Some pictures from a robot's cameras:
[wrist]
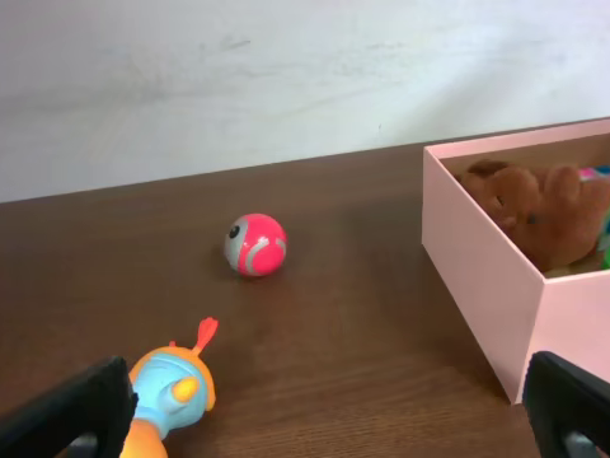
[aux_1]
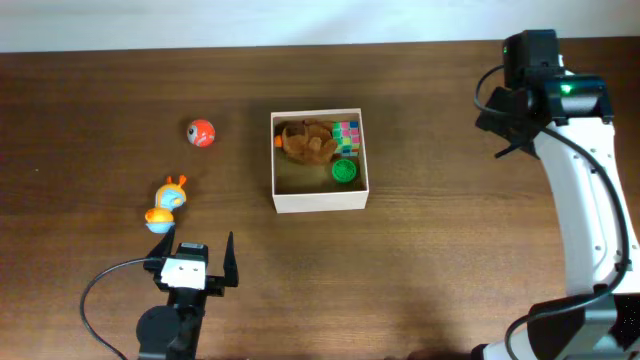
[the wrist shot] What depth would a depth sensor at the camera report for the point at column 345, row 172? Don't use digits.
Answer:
fifty-seven centimetres
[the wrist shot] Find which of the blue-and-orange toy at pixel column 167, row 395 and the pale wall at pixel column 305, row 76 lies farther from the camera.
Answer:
the pale wall
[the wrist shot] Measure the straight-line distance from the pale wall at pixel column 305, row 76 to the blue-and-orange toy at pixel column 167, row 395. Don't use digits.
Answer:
forty-five centimetres
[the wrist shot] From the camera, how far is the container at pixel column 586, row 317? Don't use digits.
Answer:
twenty-one centimetres
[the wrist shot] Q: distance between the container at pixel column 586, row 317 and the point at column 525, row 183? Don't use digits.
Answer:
twelve centimetres
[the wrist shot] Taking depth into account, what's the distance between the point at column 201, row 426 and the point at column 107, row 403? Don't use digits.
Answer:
twenty-two centimetres
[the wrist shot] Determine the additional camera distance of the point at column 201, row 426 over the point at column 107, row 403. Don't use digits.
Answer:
nineteen centimetres
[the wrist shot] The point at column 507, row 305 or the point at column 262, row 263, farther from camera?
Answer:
the point at column 262, row 263
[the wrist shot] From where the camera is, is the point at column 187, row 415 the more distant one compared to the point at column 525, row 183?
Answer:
no
